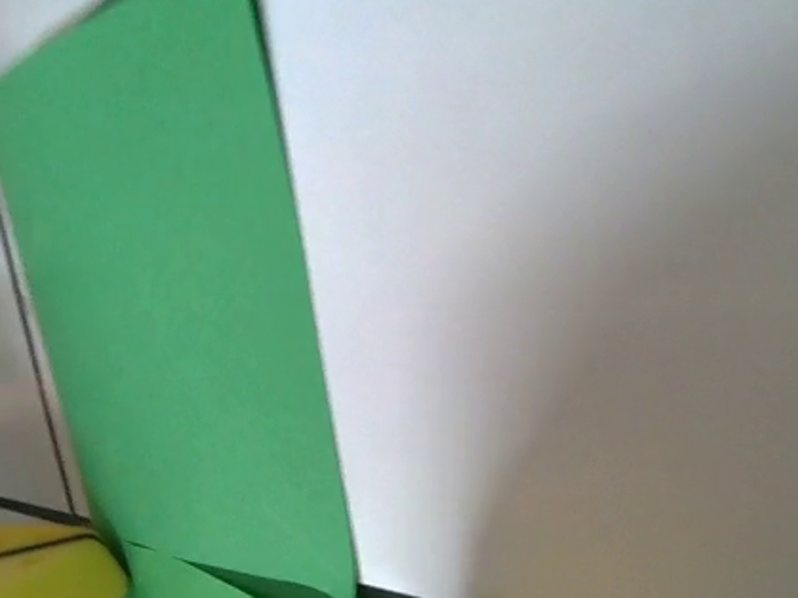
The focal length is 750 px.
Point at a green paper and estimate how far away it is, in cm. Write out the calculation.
Location: (134, 134)
Edge pixels: (107, 5), (223, 571)
Span in the image = sqrt((223 - 107)^2 + (571 - 5)^2) = 578 px
Physical span: about 10.2 cm
Distance from the camera = focal length * physical span / span in the image = 750 * 10.2 / 578 = 13.2 cm
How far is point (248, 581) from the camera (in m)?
0.137
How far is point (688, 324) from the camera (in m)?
0.070
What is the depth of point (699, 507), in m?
0.073
